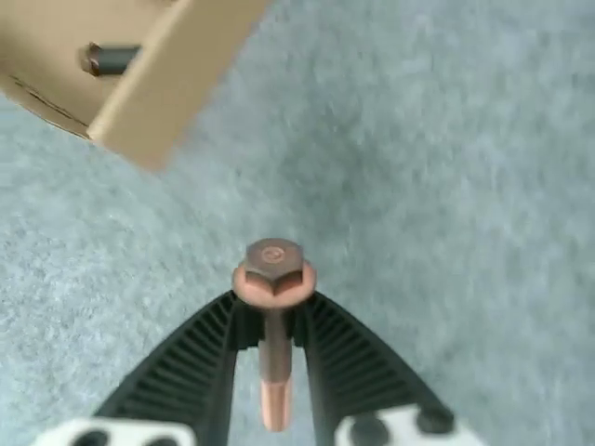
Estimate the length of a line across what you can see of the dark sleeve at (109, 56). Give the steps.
Real span ~ 1.8 cm
Edges: (109, 75), (110, 45)
Span in pixels = sqrt((110 - 109)**2 + (75 - 45)**2) = 30 px
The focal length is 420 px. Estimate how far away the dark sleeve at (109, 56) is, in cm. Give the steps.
Distance = focal length * real span / span in pixels = 420 * 1.8 / 30 = 25.2 cm
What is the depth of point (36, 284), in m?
0.272
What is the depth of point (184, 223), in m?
0.263
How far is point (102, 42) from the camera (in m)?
0.285
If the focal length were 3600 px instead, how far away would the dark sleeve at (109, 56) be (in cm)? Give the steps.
Distance = focal length * real span / span in pixels = 3600 * 1.8 / 30 = 216.0 cm
